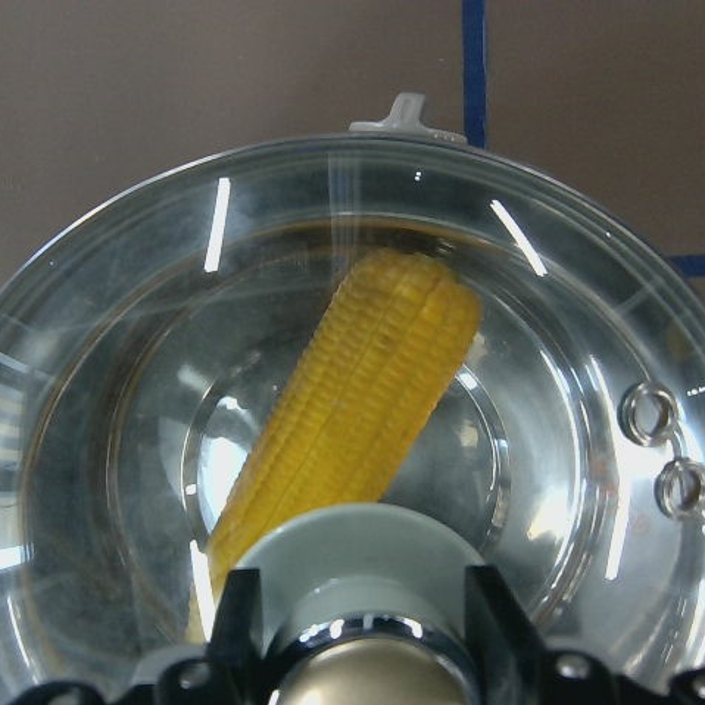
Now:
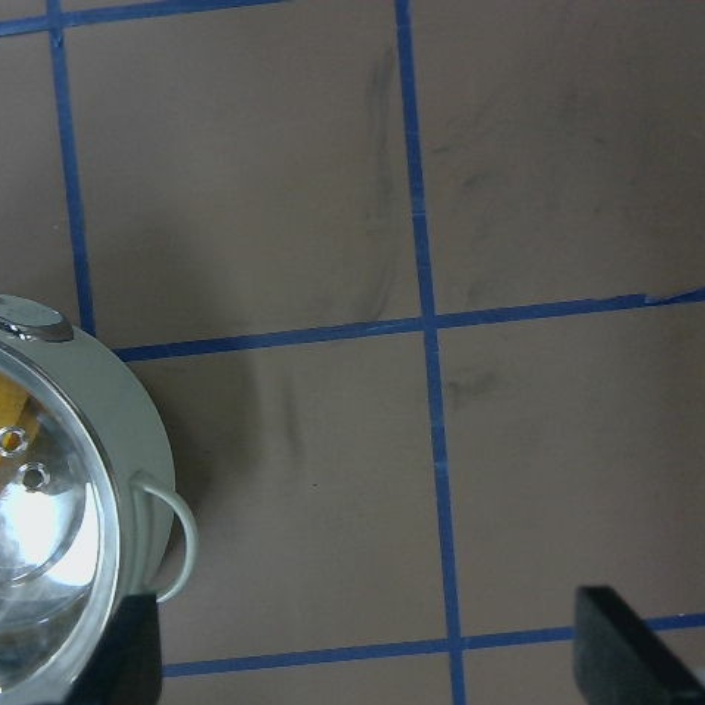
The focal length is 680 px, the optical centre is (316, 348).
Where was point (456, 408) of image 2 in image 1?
out of view
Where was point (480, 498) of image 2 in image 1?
out of view
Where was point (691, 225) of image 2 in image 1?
out of view
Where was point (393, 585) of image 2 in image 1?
out of view
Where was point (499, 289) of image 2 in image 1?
out of view
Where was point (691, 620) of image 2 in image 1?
out of view
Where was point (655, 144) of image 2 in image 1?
out of view
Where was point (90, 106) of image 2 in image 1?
out of view
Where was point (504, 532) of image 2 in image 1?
out of view
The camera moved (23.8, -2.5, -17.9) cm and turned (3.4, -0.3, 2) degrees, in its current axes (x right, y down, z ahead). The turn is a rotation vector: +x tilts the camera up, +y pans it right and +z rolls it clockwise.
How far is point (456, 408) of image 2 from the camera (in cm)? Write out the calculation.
In image 1: out of view, so can't triangulate
Depth ≈ 48.9 cm
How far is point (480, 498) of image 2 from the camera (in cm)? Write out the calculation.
In image 1: out of view, so can't triangulate
Depth ≈ 49.3 cm
